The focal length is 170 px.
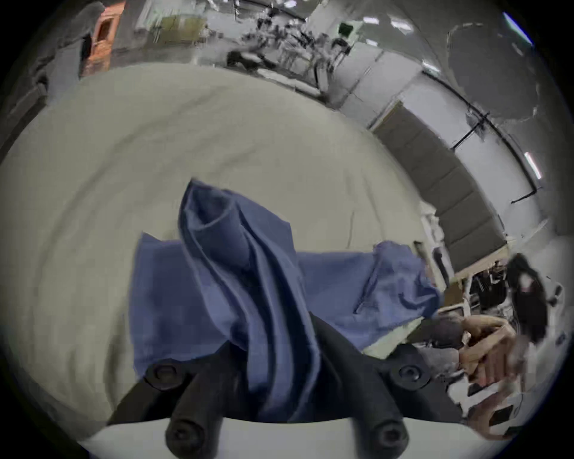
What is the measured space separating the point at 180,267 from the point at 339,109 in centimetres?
371.1

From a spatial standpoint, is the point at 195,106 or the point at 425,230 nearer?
the point at 195,106

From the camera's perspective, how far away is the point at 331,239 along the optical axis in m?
0.252

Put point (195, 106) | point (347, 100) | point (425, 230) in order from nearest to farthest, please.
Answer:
point (195, 106) → point (425, 230) → point (347, 100)

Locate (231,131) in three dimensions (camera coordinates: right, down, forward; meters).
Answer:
(-0.105, -0.186, 0.278)

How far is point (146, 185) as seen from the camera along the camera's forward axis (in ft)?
0.509

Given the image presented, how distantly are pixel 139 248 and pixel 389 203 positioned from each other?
1.886 ft

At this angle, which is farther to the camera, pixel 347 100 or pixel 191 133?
pixel 347 100

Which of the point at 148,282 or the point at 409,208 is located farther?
the point at 409,208

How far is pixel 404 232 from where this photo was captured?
1.368 feet

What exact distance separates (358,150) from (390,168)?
0.254 m

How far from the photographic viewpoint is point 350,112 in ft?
8.175

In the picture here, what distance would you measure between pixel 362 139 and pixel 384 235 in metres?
0.647

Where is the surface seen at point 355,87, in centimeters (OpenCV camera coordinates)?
(127.3, -265.8, 228.2)

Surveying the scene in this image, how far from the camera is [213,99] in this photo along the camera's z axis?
1.049 feet

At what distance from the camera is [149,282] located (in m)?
0.100

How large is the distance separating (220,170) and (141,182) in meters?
0.110

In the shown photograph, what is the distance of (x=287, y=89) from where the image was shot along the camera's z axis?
0.710 metres

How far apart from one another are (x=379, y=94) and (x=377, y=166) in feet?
8.459

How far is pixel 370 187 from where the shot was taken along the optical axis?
43.6 centimetres

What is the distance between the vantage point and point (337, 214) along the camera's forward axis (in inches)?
11.49

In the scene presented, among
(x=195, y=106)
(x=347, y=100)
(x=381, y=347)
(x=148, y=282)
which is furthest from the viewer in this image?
(x=347, y=100)

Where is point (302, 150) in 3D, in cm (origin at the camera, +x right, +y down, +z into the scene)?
(3.5, -18.0, 35.8)
